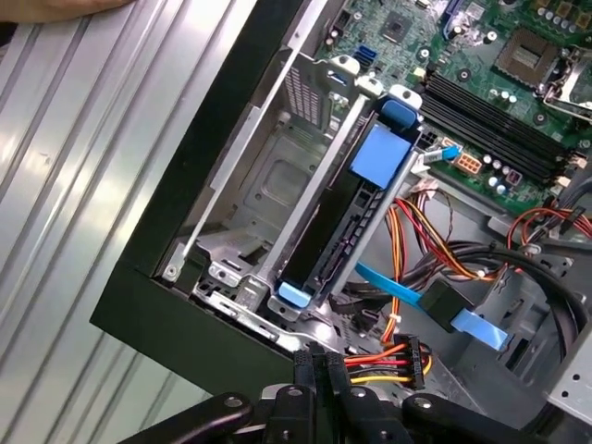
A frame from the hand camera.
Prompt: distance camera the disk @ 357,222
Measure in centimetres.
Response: Roughly 19.2cm.

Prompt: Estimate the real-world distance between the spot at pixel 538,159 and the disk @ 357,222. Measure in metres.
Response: Roughly 0.218m.

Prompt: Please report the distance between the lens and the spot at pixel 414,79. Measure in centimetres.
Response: Roughly 30.9cm.

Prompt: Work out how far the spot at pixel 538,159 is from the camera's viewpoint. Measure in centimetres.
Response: Roughly 30.9cm.

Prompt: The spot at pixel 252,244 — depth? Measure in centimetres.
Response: Roughly 27.8cm.

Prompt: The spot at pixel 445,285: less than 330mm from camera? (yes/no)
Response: Yes.

